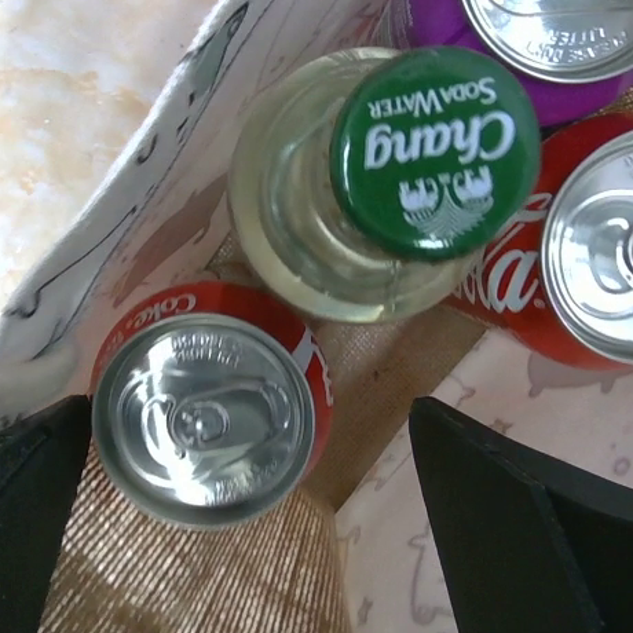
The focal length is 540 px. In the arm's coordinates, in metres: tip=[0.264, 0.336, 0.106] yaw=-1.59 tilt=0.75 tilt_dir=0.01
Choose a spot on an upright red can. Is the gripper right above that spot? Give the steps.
Upright red can: pixel (205, 416)
Going straight down, the gripper lands at: (250, 403)
Offset right in the image ~ -0.010 m
Offset up in the image ~ 0.004 m
Image right, in the arm's axes = (cos(yaw), sin(yaw)) = (cos(-1.59), sin(-1.59)) = (-0.019, -1.000)
Image up, in the arm's axes = (-sin(yaw), cos(yaw)) = (1.000, -0.019)
Move = offset right * image right + offset up * image up = -0.010 * (-0.019, -1.000) + 0.004 * (1.000, -0.019) = (0.004, 0.010) m
Goal = tip + move = (0.264, 0.336) + (0.004, 0.010) = (0.268, 0.346) m
Length of the move = sqrt(0.004**2 + 0.010**2) = 0.011 m
Lined up (within 0.02 m)? 0.011 < 0.02, so yes
